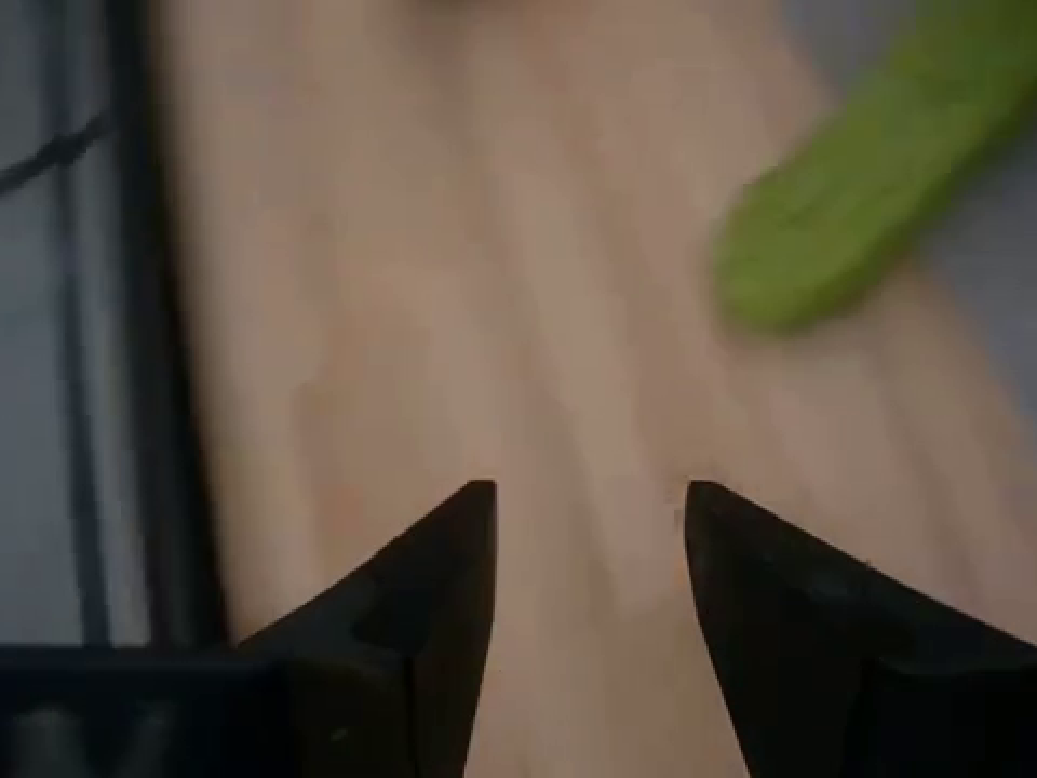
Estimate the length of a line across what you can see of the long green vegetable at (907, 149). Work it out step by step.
Actual size ≈ 3.8 cm
Opposite edges: (849, 94), (957, 196)
Size in the image = √((957 − 849)² + (196 − 94)²) = 149 px
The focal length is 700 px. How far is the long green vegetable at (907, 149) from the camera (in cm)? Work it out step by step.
Distance from the camera = focal length × actual size ÷ size in the image = 700 × 3.8 ÷ 149 = 17.9 cm
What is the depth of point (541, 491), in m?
0.209
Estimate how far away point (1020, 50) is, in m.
0.157
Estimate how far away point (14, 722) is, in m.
0.033
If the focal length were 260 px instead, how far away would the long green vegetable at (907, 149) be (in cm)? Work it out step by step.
Distance from the camera = focal length × actual size ÷ size in the image = 260 × 3.8 ÷ 149 = 6.6 cm
